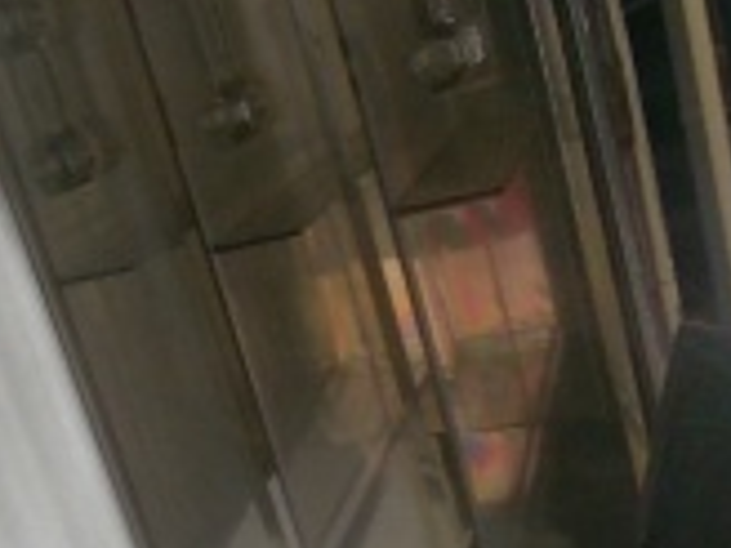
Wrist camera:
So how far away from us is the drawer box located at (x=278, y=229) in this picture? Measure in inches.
Roughly 6.7 in.
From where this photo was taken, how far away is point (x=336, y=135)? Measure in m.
Roughly 0.161 m.
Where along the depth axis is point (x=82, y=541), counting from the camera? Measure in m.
Roughly 0.184 m.
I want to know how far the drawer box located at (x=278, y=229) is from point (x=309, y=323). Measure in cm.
Roughly 1.8 cm.
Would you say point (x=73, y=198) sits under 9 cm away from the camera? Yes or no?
No.
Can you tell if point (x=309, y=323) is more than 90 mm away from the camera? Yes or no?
Yes.
